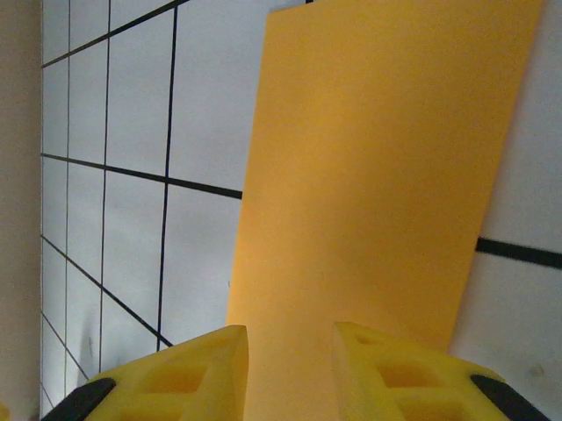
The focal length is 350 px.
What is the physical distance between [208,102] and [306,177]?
77mm

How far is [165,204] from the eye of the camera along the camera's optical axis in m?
0.210

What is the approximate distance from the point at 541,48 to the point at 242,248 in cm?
12.5

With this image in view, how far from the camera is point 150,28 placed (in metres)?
0.216

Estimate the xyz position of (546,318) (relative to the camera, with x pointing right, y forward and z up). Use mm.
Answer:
(65, 83, -25)

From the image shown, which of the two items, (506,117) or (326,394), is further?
(326,394)

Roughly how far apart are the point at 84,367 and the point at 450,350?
0.349 meters

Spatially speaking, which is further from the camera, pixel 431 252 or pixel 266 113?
pixel 266 113

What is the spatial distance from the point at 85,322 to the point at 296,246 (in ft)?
0.919

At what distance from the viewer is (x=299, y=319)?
138 millimetres

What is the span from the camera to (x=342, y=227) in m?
0.123

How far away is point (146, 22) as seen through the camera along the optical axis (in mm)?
220

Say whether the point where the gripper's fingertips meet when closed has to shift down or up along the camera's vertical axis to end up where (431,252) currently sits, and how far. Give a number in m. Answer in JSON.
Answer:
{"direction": "up", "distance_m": 0.023}

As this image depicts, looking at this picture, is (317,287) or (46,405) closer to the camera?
(317,287)

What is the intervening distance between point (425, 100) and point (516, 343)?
0.230 feet

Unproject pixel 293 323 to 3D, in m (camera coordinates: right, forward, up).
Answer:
(0.005, 0.140, -0.044)

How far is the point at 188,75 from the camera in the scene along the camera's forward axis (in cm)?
18.8

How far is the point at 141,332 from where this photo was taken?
0.239 metres

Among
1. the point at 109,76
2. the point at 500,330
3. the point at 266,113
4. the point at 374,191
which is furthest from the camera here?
the point at 109,76

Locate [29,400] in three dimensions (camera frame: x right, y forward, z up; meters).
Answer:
(-0.366, 0.501, -0.271)

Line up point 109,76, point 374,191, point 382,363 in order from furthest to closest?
point 109,76 > point 374,191 > point 382,363

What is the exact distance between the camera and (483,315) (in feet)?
0.305

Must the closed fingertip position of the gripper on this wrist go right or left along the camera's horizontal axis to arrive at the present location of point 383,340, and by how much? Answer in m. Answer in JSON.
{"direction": "right", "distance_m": 0.021}

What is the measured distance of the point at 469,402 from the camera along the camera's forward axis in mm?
55

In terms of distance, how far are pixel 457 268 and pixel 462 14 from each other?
0.070m

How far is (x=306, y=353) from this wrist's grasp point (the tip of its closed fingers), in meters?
0.048

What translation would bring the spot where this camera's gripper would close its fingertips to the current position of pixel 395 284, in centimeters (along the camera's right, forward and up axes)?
(3.4, 1.7, 1.2)
